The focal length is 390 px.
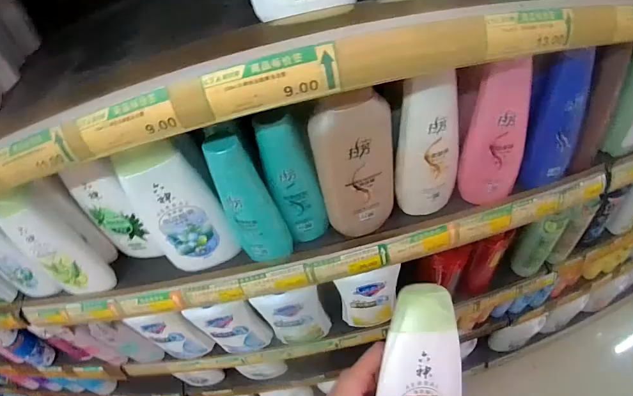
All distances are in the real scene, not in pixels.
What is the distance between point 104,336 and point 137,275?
0.212 meters

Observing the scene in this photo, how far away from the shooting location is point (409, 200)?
448 millimetres

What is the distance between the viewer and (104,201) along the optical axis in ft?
1.297

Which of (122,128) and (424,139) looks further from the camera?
(424,139)

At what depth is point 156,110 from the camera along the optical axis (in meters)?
0.246

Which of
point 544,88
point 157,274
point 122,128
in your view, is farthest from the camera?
point 157,274

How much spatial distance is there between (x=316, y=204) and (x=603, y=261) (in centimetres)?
88.6

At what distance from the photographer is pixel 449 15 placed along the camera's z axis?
0.232 metres

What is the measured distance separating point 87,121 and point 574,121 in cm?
47.5

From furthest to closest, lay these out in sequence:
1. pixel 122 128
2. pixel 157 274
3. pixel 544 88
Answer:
pixel 157 274 > pixel 544 88 > pixel 122 128

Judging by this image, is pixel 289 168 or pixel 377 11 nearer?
pixel 377 11

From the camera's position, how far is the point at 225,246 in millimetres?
447

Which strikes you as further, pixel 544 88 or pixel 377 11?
pixel 544 88

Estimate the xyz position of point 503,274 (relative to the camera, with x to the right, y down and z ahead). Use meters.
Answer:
(0.374, 0.157, 0.711)

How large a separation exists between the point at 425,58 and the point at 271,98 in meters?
0.112

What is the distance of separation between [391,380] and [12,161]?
34.7 centimetres

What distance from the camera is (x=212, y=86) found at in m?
0.242

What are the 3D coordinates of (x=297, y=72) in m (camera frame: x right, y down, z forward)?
(-0.012, -0.081, 0.245)

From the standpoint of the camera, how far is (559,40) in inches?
9.90

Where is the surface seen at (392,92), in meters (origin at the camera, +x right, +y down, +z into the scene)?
(0.069, -0.094, 0.341)

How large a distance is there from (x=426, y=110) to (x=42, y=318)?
23.63 inches

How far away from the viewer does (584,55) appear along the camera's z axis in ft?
1.002

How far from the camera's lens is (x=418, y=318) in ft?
0.912
